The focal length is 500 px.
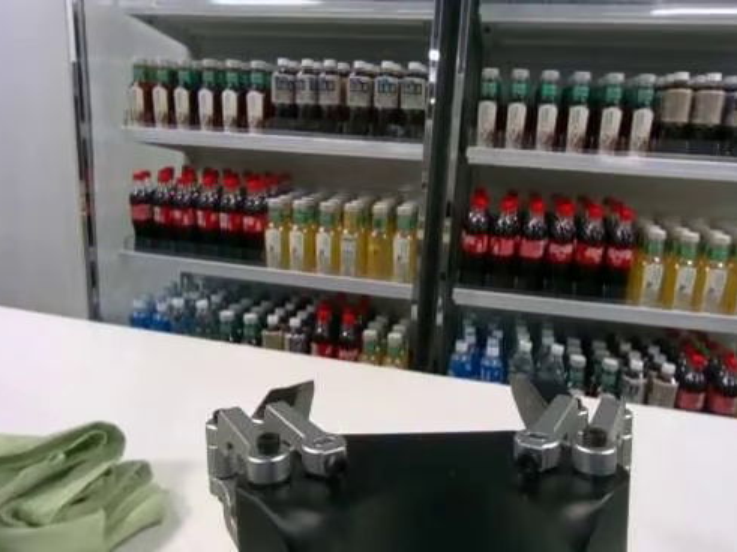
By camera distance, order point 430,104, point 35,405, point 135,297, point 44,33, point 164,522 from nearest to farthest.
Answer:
point 164,522, point 35,405, point 430,104, point 135,297, point 44,33

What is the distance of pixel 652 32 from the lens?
116.0 centimetres

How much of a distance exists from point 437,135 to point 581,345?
28.25 inches

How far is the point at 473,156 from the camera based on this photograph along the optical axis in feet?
3.92

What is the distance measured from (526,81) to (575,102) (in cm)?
13.2

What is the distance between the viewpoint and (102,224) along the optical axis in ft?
4.98

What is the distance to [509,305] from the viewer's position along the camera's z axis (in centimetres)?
122.4

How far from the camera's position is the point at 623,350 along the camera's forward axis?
1.29 m

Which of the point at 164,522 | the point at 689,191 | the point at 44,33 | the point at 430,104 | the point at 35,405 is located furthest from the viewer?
the point at 44,33

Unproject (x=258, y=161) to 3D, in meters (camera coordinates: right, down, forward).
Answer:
(-0.359, -0.380, 1.684)

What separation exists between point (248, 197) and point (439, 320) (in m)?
0.63

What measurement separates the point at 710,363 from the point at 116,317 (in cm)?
170.1

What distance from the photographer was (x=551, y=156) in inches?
45.71

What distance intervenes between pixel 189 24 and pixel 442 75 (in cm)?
84.5

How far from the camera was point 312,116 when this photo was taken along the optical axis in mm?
1350

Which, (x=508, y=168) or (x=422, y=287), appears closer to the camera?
(x=422, y=287)

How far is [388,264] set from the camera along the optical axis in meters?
1.33

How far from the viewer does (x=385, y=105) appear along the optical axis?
1297 mm

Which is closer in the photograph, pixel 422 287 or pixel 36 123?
pixel 422 287

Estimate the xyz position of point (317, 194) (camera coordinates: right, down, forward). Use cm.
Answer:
(-14.8, -24.2, 149.1)

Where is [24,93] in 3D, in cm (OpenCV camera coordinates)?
(-145.4, -77.4, 221.5)

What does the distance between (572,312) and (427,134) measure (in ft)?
1.82

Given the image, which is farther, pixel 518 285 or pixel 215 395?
pixel 518 285
